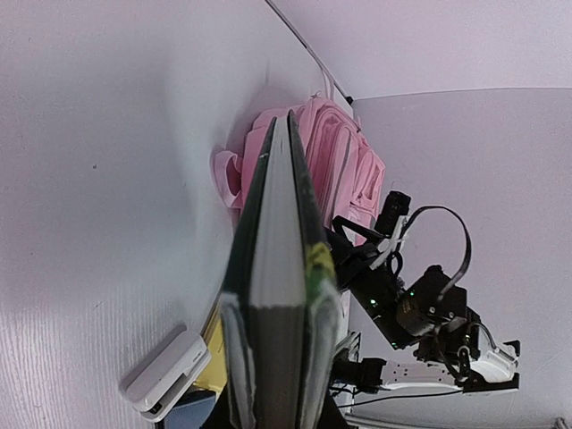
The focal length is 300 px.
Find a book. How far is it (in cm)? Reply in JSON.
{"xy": [281, 310], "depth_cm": 4.7}
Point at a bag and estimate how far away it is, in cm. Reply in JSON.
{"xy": [336, 167], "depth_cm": 42.6}
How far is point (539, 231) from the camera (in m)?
0.633
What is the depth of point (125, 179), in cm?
24.9
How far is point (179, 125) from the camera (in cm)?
30.6
